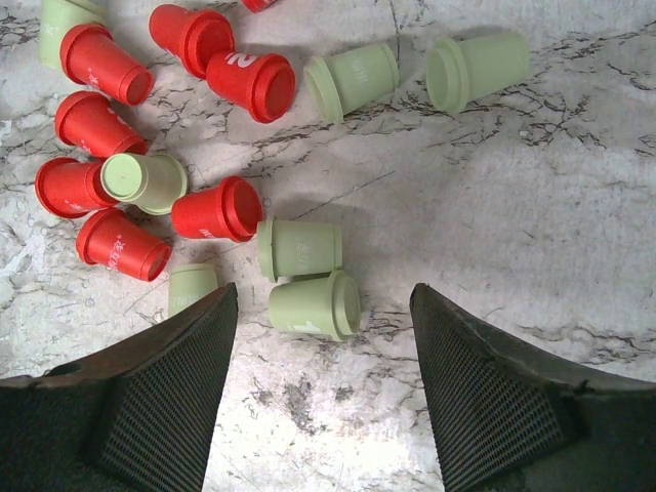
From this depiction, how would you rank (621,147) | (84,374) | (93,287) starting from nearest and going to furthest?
(84,374) → (621,147) → (93,287)

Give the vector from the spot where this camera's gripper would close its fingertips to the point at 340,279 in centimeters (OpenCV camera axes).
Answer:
(1.1, -0.2, 5.5)

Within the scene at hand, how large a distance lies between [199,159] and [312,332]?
12.6 centimetres

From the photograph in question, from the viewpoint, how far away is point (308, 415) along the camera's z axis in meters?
0.23

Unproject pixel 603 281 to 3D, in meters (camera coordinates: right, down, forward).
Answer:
(0.141, 0.017, 0.206)

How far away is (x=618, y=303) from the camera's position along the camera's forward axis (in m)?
0.20

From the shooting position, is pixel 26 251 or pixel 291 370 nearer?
pixel 291 370

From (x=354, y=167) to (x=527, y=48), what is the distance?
0.10 m

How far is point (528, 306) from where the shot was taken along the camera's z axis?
21.2 centimetres

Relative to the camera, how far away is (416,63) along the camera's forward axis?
0.736 feet

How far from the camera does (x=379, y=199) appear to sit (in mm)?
227

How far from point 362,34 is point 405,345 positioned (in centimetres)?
17.9

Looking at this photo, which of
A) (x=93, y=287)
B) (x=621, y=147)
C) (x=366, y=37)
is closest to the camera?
(x=621, y=147)

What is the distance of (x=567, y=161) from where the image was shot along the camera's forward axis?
0.21m

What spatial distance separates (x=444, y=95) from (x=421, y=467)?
19.9 cm

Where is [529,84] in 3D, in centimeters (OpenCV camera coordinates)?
(10.7, -8.8, 21.4)

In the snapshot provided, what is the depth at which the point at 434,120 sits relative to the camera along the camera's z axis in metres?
0.22

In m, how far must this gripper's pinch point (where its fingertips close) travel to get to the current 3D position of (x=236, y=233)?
0.08

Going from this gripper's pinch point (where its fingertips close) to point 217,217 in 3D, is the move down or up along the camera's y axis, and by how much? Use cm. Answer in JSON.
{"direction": "up", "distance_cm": 3.4}

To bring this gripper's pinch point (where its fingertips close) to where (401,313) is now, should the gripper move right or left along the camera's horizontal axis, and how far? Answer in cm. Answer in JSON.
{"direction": "right", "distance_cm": 4.5}

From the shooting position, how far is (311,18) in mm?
235

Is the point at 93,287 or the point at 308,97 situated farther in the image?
the point at 93,287

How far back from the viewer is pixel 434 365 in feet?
0.38

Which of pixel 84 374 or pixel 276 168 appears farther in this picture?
pixel 276 168

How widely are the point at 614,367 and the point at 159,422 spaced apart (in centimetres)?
22.1

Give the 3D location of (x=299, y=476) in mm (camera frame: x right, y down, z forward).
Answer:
(-18, 133, 233)

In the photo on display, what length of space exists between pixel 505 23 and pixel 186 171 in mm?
200
